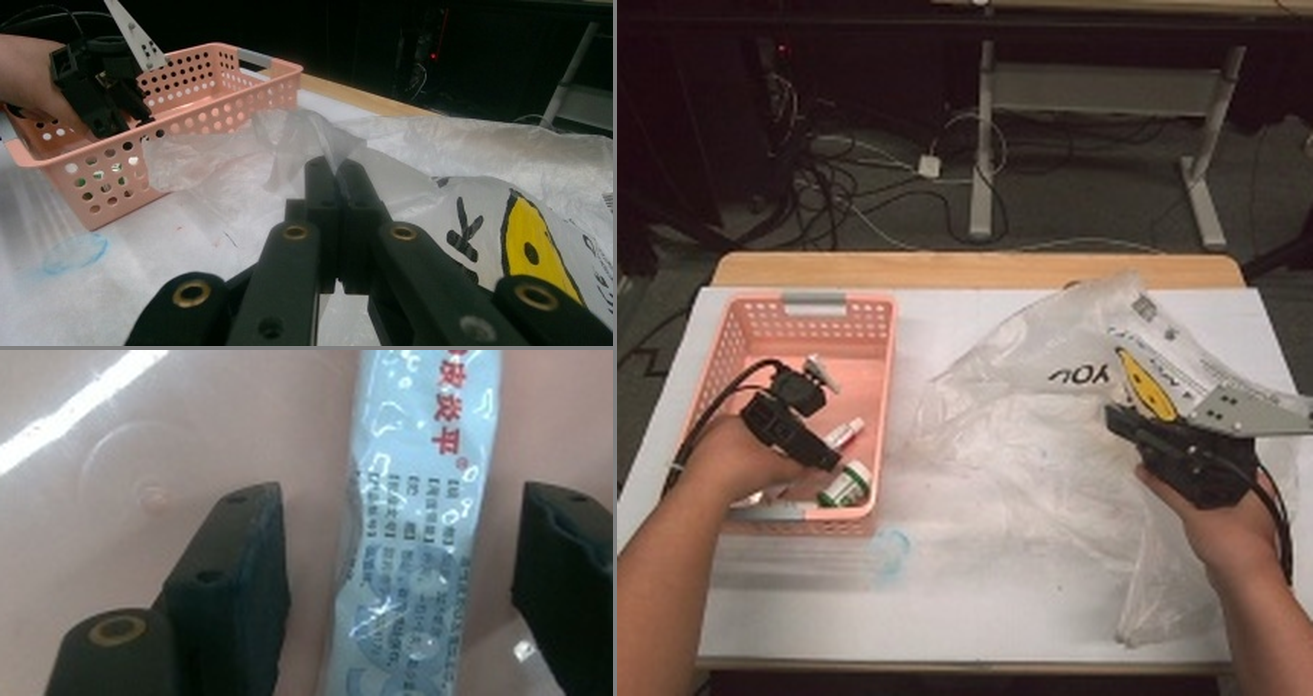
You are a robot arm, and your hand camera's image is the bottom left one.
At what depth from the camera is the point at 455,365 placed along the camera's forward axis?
0.088m

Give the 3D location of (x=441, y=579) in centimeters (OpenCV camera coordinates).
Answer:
(2.1, 0.9, 9.1)

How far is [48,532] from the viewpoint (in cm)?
11.1

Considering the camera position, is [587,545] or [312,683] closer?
[587,545]

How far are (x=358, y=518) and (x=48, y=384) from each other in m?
0.060

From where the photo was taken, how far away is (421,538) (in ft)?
0.298

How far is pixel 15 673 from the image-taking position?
0.112 m

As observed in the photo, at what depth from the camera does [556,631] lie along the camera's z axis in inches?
3.18

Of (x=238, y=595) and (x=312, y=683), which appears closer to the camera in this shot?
(x=238, y=595)

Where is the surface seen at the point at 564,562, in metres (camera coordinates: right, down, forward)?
(0.036, 0.005, 0.078)

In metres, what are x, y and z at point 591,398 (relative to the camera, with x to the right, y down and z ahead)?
(0.052, -0.023, 0.105)

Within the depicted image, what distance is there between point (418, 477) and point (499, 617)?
3.5 centimetres

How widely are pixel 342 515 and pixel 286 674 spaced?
0.031 meters

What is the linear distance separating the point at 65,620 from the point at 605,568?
0.299ft

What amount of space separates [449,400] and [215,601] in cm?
4.5

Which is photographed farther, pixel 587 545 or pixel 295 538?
pixel 295 538

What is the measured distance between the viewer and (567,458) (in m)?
0.106

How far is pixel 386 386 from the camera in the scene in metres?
0.090

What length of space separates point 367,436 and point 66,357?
5.6cm

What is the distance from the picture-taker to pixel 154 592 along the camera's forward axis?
110mm

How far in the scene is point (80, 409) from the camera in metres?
0.111
